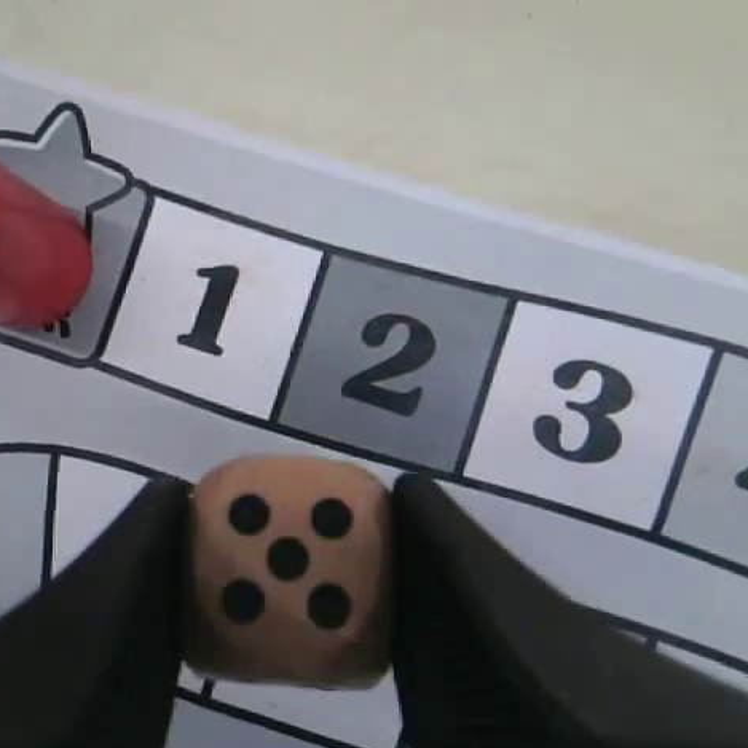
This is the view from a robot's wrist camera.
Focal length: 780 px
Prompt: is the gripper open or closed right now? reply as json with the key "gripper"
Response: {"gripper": "closed"}

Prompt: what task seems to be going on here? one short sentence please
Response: the robot seems to be handling a die over a board game.

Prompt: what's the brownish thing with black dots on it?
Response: a die

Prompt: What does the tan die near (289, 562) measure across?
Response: Approx. 1 in

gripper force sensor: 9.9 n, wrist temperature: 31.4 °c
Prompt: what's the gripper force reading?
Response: 9.9 n

